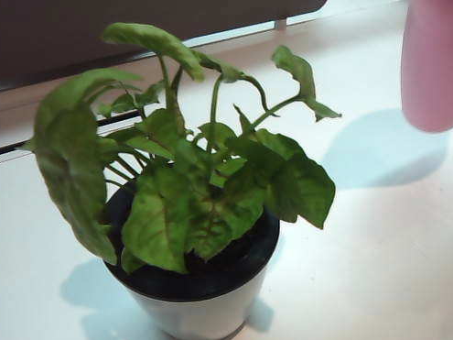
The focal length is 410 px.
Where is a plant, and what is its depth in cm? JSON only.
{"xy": [204, 182], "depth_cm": 23.2}
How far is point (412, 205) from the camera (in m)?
0.520
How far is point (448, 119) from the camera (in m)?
0.470
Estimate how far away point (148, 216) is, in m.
0.211
